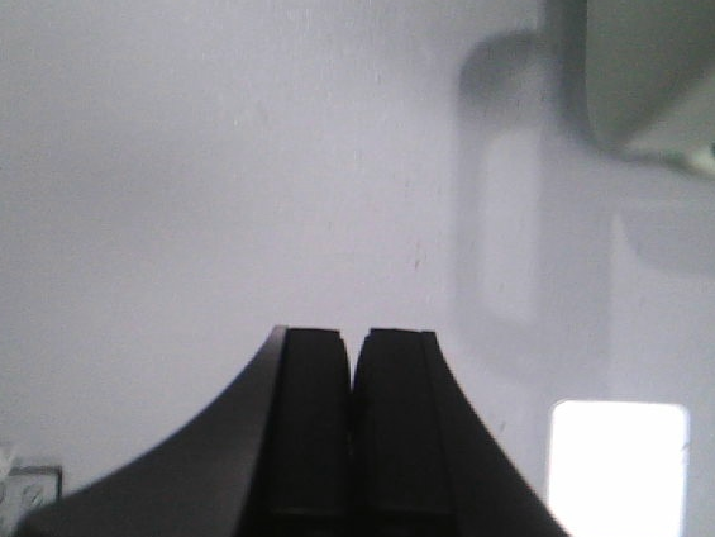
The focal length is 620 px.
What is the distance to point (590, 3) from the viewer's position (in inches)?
11.09

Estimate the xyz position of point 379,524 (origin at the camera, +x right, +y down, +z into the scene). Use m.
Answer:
(0.002, 0.029, 0.073)

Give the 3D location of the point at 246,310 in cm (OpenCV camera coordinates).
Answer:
(-5.6, 2.1, 31.3)

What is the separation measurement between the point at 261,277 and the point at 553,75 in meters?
0.180

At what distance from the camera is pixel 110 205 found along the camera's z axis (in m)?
0.314

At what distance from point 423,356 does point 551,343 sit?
0.223 m

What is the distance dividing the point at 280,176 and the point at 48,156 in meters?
0.118

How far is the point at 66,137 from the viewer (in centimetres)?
31.5

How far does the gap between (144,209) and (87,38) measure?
0.307 ft

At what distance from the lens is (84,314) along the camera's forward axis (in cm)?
31.3

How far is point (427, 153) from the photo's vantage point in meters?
0.313

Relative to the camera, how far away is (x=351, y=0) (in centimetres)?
31.4

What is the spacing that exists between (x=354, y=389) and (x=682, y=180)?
0.269 metres

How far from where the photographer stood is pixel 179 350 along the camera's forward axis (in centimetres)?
31.3

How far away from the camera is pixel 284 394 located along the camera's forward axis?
3.79 inches

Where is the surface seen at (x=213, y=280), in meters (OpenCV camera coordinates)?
(-0.073, 0.006, 0.313)

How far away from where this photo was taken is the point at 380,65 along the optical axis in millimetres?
314

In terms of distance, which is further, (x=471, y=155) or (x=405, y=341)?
(x=471, y=155)

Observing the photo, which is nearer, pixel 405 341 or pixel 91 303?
pixel 405 341

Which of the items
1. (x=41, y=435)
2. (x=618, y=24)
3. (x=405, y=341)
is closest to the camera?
(x=405, y=341)

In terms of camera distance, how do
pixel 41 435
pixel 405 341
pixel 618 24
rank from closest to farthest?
pixel 405 341
pixel 618 24
pixel 41 435

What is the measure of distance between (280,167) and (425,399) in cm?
23.5
